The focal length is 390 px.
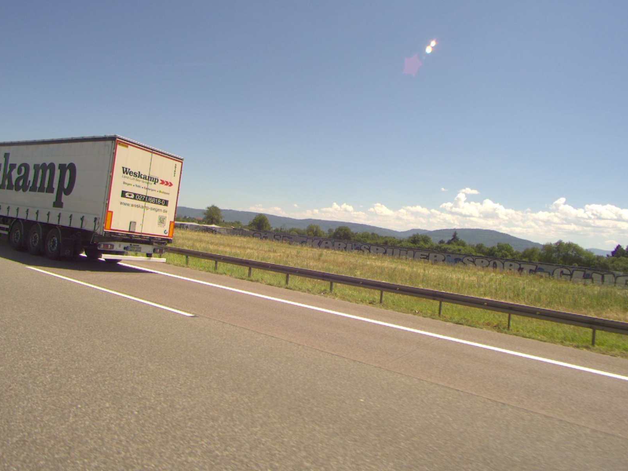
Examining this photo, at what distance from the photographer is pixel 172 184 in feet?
40.0

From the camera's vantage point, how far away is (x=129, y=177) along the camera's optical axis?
1099cm

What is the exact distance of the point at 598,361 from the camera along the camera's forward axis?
328 inches

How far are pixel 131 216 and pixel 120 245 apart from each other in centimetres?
121

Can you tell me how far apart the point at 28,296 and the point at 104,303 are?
1263 mm

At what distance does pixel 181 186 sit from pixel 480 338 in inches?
382

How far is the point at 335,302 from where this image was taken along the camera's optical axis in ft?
39.5

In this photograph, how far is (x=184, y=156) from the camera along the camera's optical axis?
494 inches

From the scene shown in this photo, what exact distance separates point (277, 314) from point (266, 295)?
3.19 m

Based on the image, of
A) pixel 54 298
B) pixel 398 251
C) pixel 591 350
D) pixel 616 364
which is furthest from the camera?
pixel 398 251

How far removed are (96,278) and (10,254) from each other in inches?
213

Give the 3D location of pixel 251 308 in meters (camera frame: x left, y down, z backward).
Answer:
(1.45, 1.62, -8.87)

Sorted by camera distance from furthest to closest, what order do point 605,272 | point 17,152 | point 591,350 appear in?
point 605,272 > point 17,152 > point 591,350

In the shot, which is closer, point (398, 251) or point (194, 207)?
point (194, 207)

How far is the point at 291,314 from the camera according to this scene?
8729 millimetres

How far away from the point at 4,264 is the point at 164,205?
444cm

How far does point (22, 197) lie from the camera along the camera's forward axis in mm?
14178

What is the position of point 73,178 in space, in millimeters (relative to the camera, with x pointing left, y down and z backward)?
(7820, -1767, -12543)

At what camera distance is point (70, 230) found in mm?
13378

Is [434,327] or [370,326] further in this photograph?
[434,327]

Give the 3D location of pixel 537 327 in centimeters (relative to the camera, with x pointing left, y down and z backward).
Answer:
(-739, 293, -1281)

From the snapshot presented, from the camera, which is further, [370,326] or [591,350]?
[591,350]

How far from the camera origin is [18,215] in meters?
14.3
